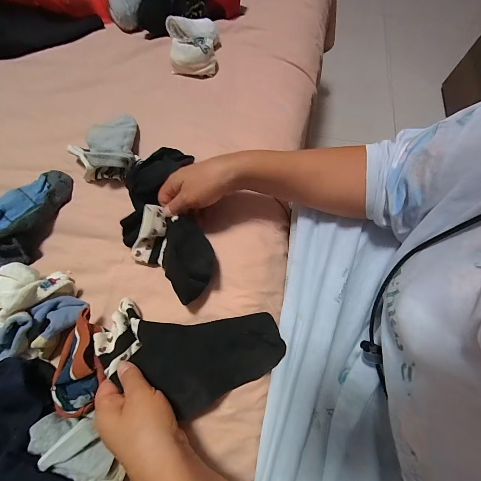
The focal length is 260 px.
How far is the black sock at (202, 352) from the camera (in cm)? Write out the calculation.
Opposite edges: (94, 336), (284, 355)
True size ≈ 22.1 cm
Size in the image = √((284 − 94)² + (355 − 336)²) = 191 px
Depth = focal length × true size ÷ size in the image = 260 × 22.1 ÷ 191 = 30.1 cm
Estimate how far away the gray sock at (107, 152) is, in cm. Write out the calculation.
Opposite edges: (67, 146), (136, 146)
True size ≈ 10.3 cm
Size in the image = 136 − 67 = 69 px
Depth = focal length × true size ÷ size in the image = 260 × 10.3 ÷ 69 = 38.8 cm
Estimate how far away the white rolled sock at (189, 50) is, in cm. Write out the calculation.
Opposite edges: (192, 19), (192, 76)
True size ≈ 10.5 cm
Size in the image = 76 − 19 = 57 px
Depth = focal length × true size ÷ size in the image = 260 × 10.5 ÷ 57 = 47.9 cm
